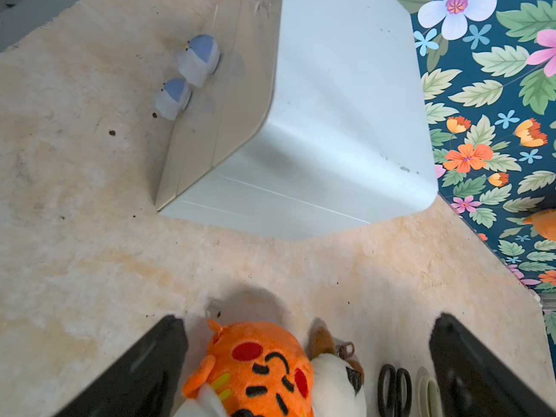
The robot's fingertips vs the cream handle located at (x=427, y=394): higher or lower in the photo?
Higher
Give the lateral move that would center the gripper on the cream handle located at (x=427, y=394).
Right 14.7 cm
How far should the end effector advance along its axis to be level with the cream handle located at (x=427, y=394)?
14.1 cm
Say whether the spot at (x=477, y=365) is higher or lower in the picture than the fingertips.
Lower
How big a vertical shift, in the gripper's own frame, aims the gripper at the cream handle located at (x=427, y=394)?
Down 32.3 cm
